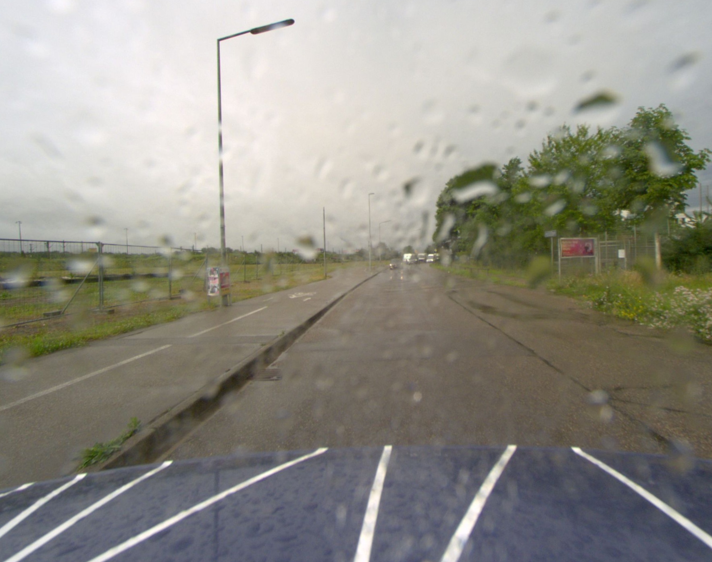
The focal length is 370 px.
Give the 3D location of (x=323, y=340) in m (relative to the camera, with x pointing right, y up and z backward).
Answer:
(-0.62, -1.22, -7.76)

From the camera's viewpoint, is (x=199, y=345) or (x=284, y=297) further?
(x=284, y=297)

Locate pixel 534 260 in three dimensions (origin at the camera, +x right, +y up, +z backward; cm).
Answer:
(1301, 151, -2549)

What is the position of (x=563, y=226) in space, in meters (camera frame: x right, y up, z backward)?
(12.07, 3.17, -20.04)

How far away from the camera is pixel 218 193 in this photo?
11.4 m

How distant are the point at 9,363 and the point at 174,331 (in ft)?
9.69

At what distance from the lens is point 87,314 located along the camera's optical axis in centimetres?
1198

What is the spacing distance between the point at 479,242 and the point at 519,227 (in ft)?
44.8

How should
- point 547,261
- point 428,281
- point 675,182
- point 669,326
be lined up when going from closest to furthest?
point 669,326 → point 675,182 → point 428,281 → point 547,261

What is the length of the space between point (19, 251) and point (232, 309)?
5.06 metres

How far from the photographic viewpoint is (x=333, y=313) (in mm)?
11201

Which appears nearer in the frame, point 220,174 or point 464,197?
point 220,174

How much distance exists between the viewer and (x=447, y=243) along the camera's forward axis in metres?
62.2

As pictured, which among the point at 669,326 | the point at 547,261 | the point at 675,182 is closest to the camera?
the point at 669,326

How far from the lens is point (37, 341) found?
306 inches

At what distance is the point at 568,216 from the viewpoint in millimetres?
21148

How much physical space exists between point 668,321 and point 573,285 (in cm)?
697

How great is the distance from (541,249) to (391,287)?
40.9ft

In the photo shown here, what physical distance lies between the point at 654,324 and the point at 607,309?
1687 millimetres

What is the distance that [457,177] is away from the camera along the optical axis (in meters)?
52.3

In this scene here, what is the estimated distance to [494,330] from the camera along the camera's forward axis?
7794 millimetres

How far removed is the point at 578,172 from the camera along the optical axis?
2205cm

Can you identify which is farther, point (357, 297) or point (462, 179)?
point (462, 179)
